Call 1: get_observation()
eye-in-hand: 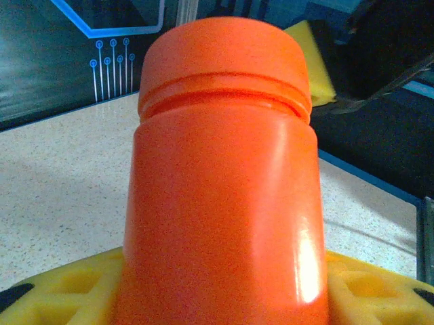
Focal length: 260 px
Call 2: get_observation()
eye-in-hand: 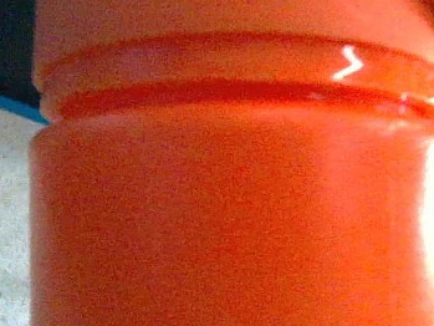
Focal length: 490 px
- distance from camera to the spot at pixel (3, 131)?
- Around 62.8 cm.
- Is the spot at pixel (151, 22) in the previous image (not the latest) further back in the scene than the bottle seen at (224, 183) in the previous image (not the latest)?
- yes
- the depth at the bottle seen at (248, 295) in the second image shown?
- The bottle seen at (248, 295) in the second image shown sits about 4.5 cm away.
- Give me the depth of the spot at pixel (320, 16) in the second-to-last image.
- I'd estimate 56.5 cm.
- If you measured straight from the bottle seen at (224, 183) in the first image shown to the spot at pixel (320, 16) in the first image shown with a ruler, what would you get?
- They're about 63.8 cm apart.
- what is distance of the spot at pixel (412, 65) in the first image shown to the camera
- Roughly 13.3 cm from the viewpoint.
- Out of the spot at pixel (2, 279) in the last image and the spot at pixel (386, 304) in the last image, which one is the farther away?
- I'd go with the spot at pixel (2, 279) in the last image.
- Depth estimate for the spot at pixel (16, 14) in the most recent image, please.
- It's 68.7 cm away.
